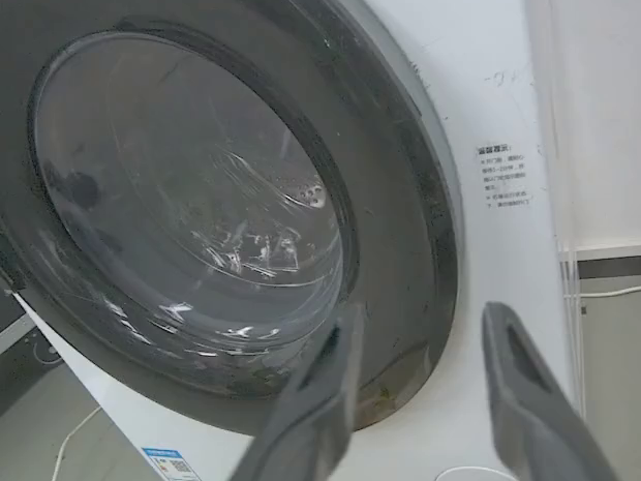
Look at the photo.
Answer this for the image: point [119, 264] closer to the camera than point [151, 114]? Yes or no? No
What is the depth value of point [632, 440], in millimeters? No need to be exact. 606 millimetres
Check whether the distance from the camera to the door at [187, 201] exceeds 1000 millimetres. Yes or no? No
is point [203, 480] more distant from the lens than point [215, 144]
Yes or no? Yes
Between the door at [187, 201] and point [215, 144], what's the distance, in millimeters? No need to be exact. 80 millimetres
